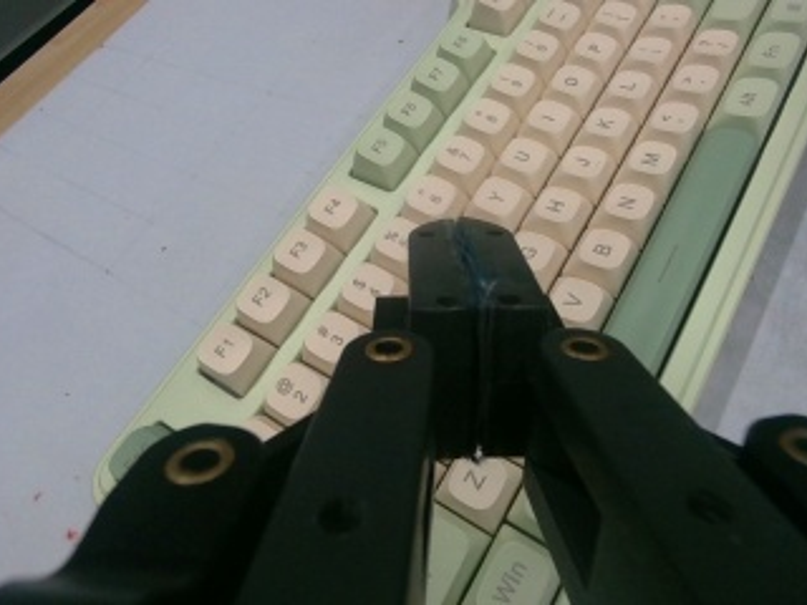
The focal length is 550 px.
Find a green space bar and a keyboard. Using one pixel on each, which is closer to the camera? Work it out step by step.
Green space bar: pixel (644, 321), depth ≈ 15.0 cm
Keyboard: pixel (593, 122), depth ≈ 18.5 cm
Compare the depths: 15.0 < 18.5
Closer to the camera: green space bar
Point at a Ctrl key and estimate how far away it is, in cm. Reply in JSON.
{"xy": [518, 578], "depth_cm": 12.5}
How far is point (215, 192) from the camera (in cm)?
25.5
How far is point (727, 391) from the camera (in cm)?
16.2
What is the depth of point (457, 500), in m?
0.135
